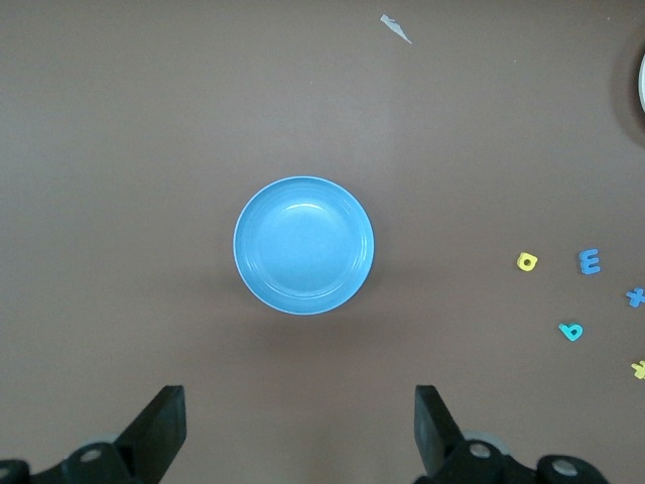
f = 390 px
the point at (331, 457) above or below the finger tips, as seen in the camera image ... Below.
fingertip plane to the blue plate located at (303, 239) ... 409mm.
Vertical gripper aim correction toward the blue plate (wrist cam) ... Up.
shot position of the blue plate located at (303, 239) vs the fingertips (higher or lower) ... Higher.
